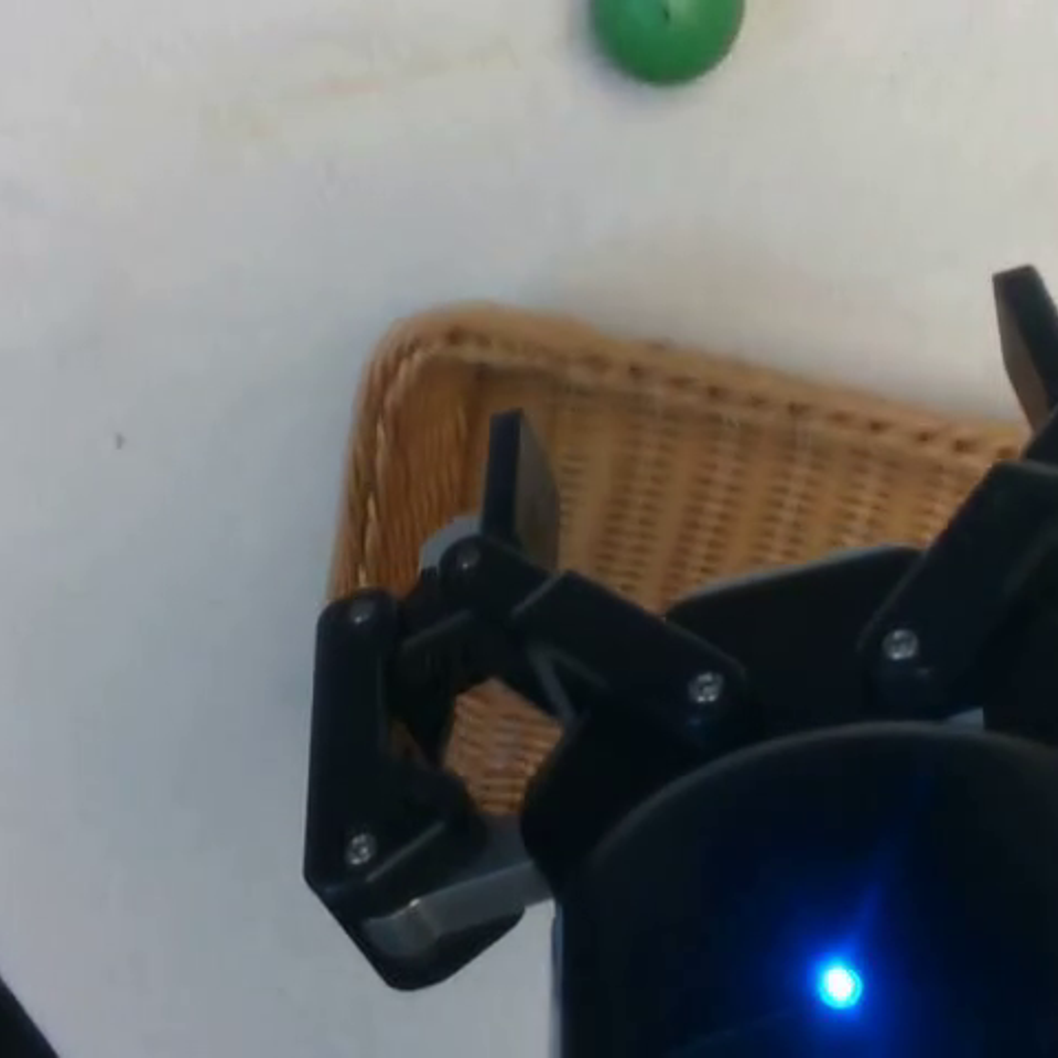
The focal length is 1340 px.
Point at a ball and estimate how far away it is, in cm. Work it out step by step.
Location: (666, 31)
Opposite edges: (596, 42), (732, 42)
Span in the image = 732 - 596 = 136 px
True span: about 3.7 cm
Distance = focal length * true span / span in the image = 1340 * 3.7 / 136 = 36.5 cm
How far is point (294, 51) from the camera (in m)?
0.40
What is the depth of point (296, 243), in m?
0.43
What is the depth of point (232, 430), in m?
0.46
